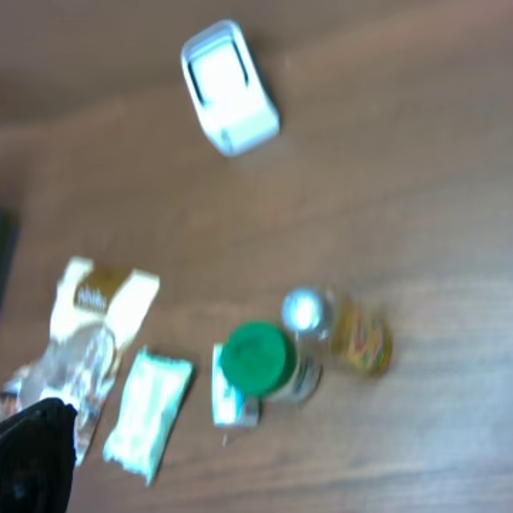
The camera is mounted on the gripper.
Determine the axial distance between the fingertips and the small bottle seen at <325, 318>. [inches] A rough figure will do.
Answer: approximately 8 inches
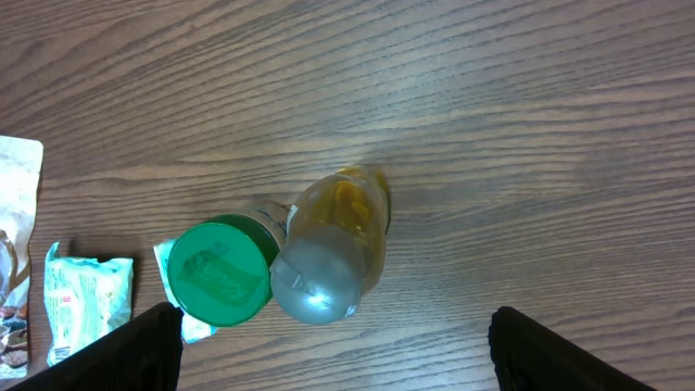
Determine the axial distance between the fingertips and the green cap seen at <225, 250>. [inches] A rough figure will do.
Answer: approximately 4 inches
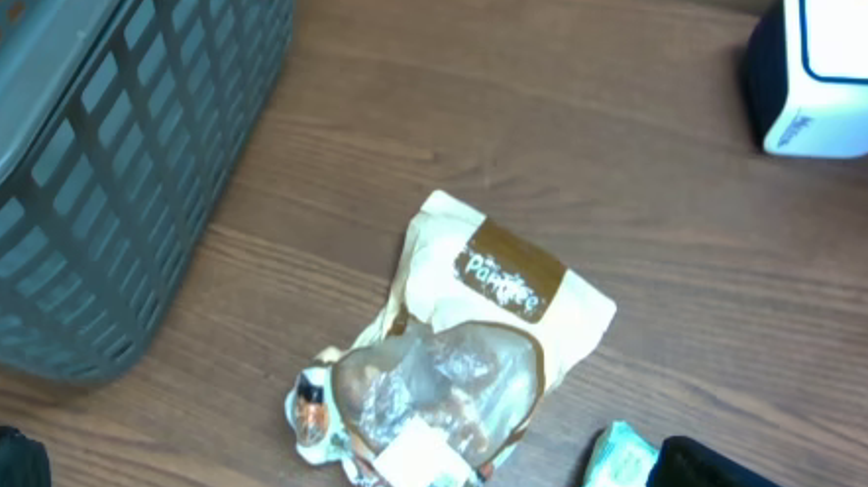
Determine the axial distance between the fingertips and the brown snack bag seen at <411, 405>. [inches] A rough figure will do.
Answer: approximately 9 inches
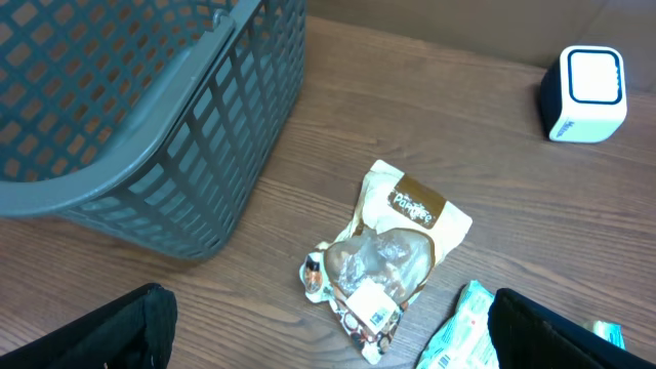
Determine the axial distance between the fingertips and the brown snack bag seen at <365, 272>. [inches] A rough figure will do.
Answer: approximately 9 inches
